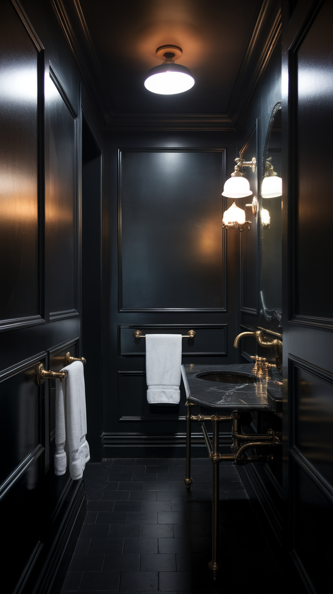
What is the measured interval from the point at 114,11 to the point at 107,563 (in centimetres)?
252

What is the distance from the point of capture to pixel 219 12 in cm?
193

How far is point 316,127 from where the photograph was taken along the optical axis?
1.09 meters

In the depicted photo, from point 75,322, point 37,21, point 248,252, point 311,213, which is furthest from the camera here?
point 248,252

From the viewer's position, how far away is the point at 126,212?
3117 millimetres

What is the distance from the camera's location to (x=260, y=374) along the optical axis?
2.15 metres

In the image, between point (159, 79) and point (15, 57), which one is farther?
point (159, 79)

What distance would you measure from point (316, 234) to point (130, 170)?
7.43 ft

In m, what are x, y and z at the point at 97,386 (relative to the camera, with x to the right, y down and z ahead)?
(-0.50, 0.65, 3.02)

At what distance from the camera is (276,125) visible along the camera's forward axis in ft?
6.49

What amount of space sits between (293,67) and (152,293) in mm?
2027

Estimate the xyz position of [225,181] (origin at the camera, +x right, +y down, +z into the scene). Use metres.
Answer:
(0.45, -0.88, 3.14)

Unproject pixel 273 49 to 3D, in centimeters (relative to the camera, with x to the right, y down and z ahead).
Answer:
(52, -121, 202)

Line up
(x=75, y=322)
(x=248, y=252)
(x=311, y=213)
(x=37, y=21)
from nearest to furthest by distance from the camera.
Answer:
(x=311, y=213) → (x=37, y=21) → (x=75, y=322) → (x=248, y=252)

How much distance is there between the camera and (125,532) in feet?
6.86

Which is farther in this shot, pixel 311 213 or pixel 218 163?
pixel 218 163

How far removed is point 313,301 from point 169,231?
6.83 feet

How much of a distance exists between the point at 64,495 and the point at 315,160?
1722 millimetres

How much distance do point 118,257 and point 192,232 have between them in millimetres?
589

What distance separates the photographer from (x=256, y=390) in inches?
73.0

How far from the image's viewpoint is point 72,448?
163 cm

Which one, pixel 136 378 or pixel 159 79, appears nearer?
pixel 159 79

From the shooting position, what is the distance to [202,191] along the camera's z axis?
313 cm
